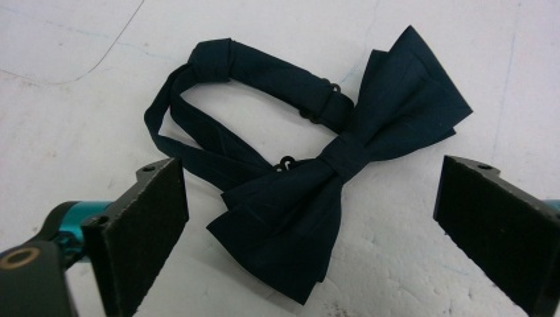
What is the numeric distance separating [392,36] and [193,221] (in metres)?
0.14

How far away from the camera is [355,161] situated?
118 millimetres

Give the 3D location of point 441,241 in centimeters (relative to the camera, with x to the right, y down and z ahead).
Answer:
(7.0, 3.6, 12.3)

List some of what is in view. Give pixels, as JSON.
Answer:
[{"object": "dark navy bow tie", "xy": [344, 159]}]

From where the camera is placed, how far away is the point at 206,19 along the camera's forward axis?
0.530ft

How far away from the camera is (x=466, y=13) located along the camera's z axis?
15.7 cm

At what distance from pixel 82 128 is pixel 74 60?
0.141 feet

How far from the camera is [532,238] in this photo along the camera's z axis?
63 millimetres

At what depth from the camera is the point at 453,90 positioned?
0.13 metres

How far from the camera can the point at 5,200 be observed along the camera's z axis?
13.4cm

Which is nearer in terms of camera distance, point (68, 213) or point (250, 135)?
point (68, 213)

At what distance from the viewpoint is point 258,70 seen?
0.14m

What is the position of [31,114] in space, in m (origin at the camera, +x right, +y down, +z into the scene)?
(-0.129, -0.023, 0.147)

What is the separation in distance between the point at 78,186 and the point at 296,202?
104 mm

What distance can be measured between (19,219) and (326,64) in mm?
166

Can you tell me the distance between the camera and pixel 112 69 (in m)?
0.15

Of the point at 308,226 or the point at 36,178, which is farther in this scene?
the point at 36,178
